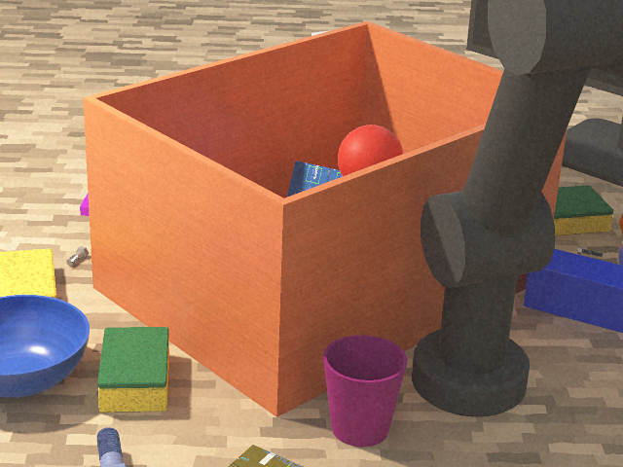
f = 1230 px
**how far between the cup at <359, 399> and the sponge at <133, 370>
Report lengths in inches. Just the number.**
8.6

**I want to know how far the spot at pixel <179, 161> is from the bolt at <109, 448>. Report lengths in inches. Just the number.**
10.5

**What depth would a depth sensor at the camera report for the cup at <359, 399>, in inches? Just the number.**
41.9

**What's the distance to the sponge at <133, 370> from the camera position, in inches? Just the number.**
44.6

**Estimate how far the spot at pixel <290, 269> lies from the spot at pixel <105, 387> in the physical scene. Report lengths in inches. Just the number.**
8.1

